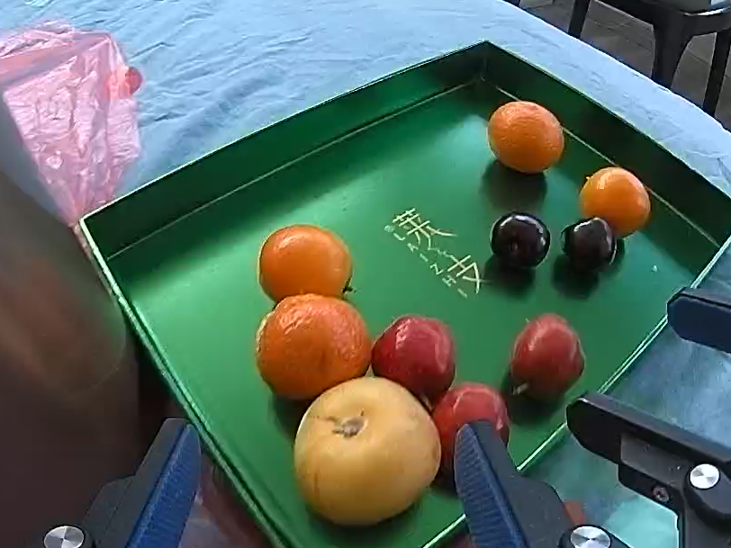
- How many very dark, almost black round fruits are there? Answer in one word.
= Two
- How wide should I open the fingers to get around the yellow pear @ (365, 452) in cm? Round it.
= 5
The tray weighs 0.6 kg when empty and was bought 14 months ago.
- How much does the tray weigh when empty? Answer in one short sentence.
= The tray weighs 0.6 kg when empty.
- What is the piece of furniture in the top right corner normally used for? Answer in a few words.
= Sitting on
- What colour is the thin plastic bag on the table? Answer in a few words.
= Translucent pink
